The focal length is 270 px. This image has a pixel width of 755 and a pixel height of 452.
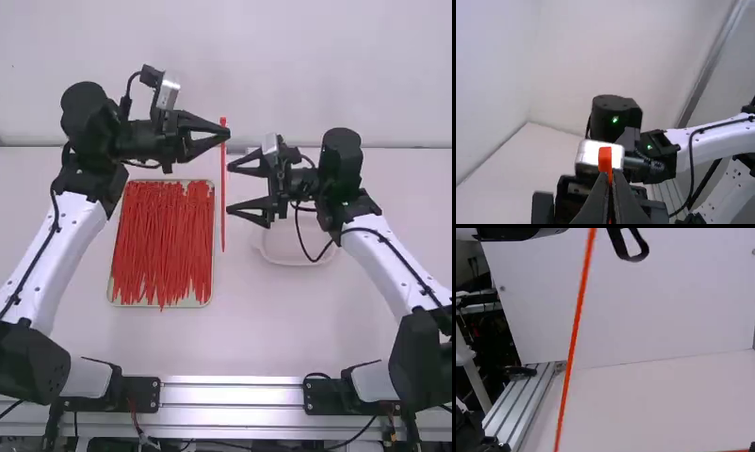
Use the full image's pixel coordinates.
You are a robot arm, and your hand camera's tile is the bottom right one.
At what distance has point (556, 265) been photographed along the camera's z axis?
0.772 metres

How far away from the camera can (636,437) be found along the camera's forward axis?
564 millimetres

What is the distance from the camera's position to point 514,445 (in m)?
0.559

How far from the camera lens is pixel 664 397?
2.231ft

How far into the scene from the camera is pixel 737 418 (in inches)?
22.22

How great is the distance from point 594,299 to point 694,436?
47.4cm

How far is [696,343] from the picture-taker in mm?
838

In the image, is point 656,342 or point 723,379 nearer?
point 723,379

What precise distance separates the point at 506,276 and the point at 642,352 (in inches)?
18.30

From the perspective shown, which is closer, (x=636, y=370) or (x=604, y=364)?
(x=636, y=370)

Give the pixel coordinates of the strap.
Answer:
[573, 345]

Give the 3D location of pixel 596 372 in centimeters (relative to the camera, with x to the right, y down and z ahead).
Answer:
(-2.7, 10.5, 85.9)

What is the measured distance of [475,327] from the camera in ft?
5.864

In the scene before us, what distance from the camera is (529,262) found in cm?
77.5

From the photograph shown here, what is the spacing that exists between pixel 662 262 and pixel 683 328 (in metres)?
0.214

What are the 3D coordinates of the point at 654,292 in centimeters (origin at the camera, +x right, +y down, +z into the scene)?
(14.4, -13.9, 78.4)

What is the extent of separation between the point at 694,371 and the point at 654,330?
173 mm

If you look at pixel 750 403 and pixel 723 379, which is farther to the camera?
pixel 723 379
